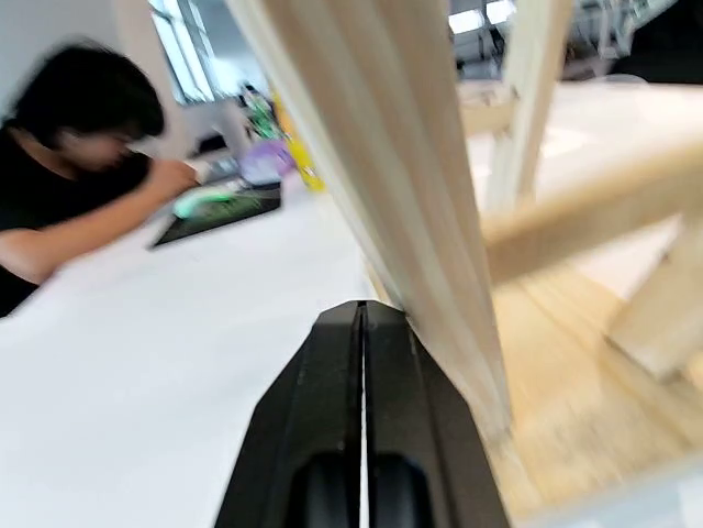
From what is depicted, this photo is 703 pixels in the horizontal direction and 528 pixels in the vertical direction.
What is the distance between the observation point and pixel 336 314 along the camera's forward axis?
0.272 ft

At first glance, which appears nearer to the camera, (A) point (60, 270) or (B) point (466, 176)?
(B) point (466, 176)

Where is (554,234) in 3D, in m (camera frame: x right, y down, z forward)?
(0.058, -0.016, 0.099)

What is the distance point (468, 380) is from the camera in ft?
0.358

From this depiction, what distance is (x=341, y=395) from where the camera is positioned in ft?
0.203

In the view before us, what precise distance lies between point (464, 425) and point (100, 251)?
2.232ft

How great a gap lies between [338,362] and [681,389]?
0.611ft

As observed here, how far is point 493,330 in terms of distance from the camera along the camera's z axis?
10.1 cm

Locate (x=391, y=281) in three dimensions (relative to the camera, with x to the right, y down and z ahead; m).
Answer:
(0.008, -0.002, 0.083)

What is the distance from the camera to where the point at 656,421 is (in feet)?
0.493

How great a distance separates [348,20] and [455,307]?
6.6 centimetres

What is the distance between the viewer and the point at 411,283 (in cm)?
8.2

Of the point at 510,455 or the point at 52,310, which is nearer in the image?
the point at 510,455

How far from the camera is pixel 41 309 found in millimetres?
416

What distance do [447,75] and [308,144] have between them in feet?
0.099

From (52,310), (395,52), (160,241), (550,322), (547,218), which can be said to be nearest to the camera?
(395,52)

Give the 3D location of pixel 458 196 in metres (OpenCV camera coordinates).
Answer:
(0.022, -0.020, 0.073)

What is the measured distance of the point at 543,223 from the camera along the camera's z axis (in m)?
0.097

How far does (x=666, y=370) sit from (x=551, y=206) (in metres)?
0.130

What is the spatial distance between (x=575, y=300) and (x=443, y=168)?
0.195 m

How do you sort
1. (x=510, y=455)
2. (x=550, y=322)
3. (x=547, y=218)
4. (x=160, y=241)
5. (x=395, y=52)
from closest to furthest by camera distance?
1. (x=395, y=52)
2. (x=547, y=218)
3. (x=510, y=455)
4. (x=550, y=322)
5. (x=160, y=241)

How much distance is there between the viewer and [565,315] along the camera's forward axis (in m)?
0.208

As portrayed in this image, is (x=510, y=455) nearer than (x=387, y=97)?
No
